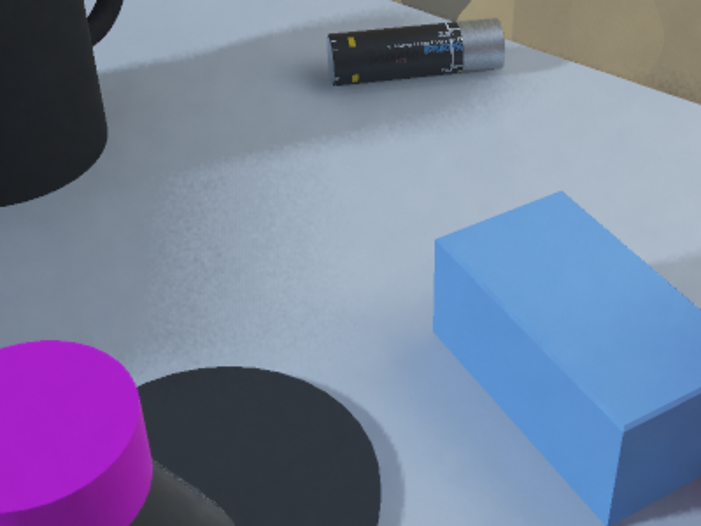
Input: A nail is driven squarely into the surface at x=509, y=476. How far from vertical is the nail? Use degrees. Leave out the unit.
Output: 0
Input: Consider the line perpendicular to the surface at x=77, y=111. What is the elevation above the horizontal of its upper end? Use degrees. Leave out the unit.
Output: 0
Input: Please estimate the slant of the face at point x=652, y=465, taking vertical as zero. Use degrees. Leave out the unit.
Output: 0
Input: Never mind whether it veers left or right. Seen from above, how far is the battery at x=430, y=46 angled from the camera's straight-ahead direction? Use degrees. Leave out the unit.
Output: 82
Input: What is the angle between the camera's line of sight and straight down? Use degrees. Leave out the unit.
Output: 49
